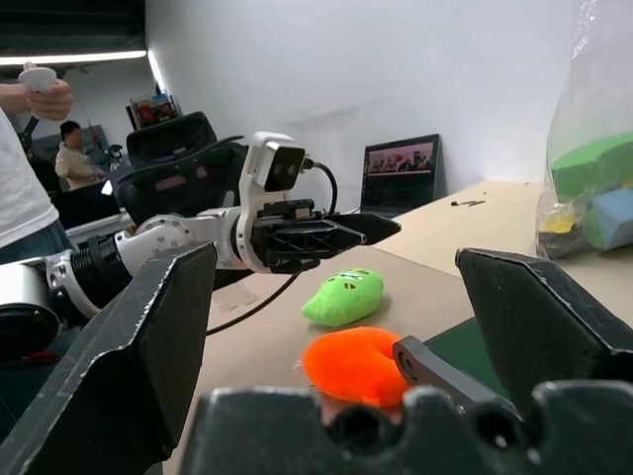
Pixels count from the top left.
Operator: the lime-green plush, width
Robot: 0.064m.
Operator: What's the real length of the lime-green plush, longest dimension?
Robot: 0.110m.
